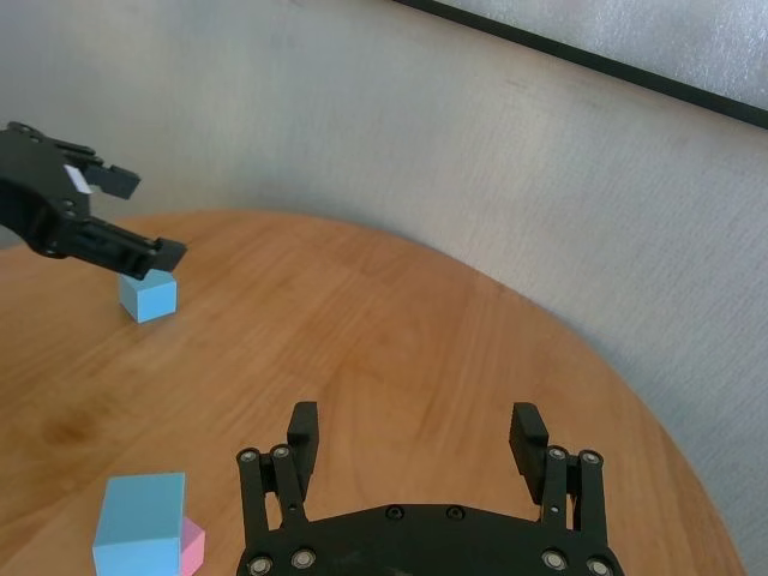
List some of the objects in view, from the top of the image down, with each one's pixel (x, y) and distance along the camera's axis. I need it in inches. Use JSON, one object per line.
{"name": "blue cube", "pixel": [154, 297], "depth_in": 13.8}
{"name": "blue cube", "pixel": [139, 532], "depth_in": 7.0}
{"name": "pink cube", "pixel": [193, 537], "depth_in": 8.4}

